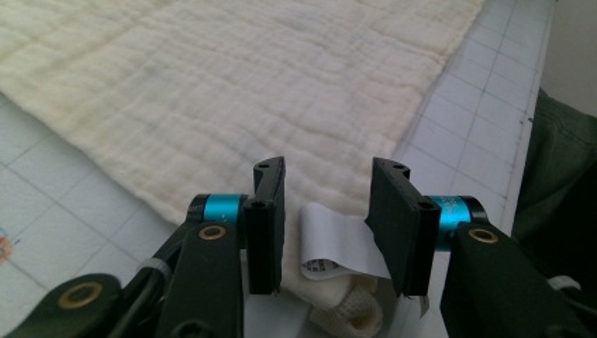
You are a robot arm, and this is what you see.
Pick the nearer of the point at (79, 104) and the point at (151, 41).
Going with the point at (79, 104).
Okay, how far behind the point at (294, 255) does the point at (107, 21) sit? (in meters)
Depth difference is 0.059 meters.
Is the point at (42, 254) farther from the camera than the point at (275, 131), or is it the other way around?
The point at (275, 131) is farther.
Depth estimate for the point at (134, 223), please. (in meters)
The point at (134, 223) sits about 0.103 meters away.
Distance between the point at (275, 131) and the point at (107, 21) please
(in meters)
0.103 meters or so.
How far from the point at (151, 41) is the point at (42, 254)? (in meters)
Estimated: 0.102 meters.
